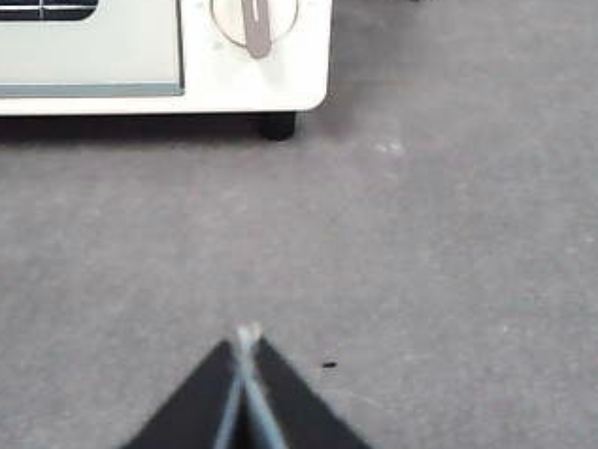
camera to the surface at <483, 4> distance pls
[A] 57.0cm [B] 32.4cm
A
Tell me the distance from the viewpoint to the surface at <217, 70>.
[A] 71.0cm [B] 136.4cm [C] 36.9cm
C
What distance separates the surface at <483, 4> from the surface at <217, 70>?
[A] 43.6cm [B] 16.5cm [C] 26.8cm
C
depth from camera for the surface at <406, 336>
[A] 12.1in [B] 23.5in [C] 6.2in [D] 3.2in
A
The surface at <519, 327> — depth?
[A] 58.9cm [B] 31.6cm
B
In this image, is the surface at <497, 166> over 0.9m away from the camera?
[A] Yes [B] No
B
